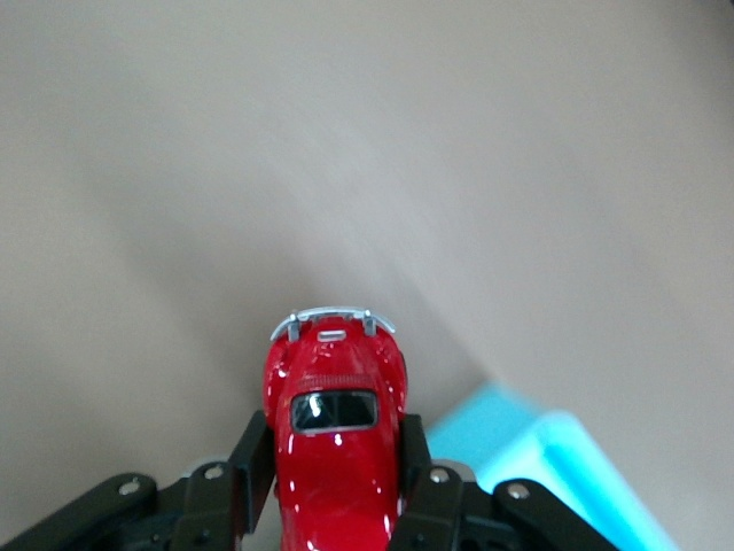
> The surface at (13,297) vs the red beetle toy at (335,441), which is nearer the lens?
The red beetle toy at (335,441).
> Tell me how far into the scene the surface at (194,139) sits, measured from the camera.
30 cm.
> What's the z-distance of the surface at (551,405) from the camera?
33 cm.
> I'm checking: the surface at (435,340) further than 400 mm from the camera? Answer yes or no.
No.
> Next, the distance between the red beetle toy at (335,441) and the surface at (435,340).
20 cm.
